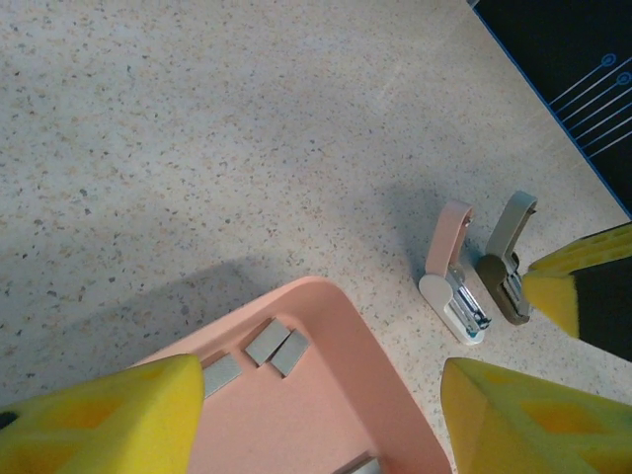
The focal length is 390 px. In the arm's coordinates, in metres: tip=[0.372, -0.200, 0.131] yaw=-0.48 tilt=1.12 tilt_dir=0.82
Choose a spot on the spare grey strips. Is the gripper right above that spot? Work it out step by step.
Spare grey strips: pixel (267, 348)
Going straight down, the gripper lands at: (201, 427)
Offset right in the image: about 0.027 m
Offset up in the image: about 0.041 m
Image right, in the arm's axes = (cos(yaw), sin(yaw)) = (cos(-0.48), sin(-0.48)) = (0.887, -0.462)
Image up, in the arm's axes = (-sin(yaw), cos(yaw)) = (0.462, 0.887)
Move = offset right * image right + offset up * image up = 0.027 * (0.887, -0.462) + 0.041 * (0.462, 0.887) = (0.043, 0.024) m
Target = tip + move = (0.372, -0.200) + (0.043, 0.024) = (0.415, -0.176) m
Distance to move = sqrt(0.043^2 + 0.024^2) = 0.049 m
Lined up (within 0.02 m)? 0.049 >= 0.02, so no
